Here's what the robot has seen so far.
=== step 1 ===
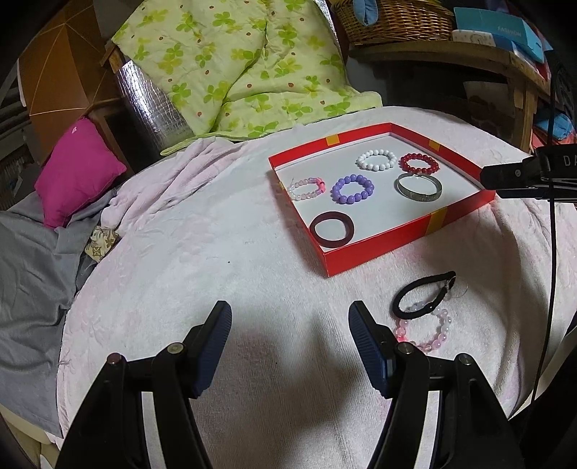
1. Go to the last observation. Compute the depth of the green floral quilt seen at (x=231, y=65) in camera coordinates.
Looks like 24.4 inches.
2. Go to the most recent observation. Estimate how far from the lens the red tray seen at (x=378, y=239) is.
The depth is 7.1 inches.
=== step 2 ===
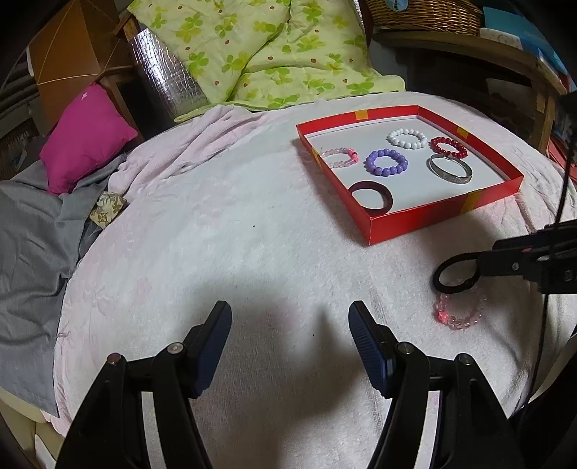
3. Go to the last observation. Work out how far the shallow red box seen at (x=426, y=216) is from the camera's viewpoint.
I'd estimate 6.7 inches.
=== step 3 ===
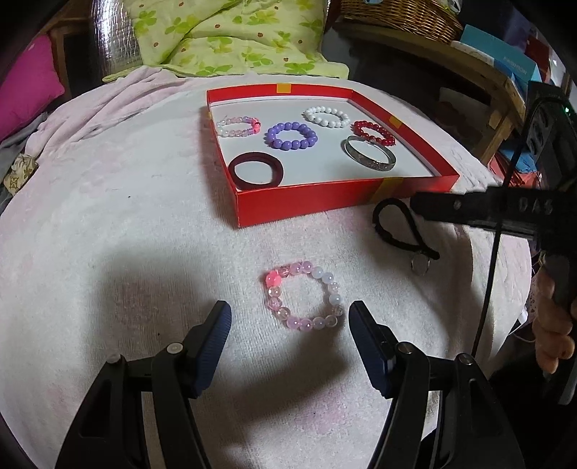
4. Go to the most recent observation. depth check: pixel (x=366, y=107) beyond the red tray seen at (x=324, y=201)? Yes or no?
Yes
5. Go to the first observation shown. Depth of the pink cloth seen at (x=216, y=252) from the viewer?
Estimated at 11.2 inches.
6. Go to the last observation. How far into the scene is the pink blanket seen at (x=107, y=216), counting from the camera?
Maybe 6.0 inches.
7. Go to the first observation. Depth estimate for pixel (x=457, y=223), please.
It's 7.7 inches away.
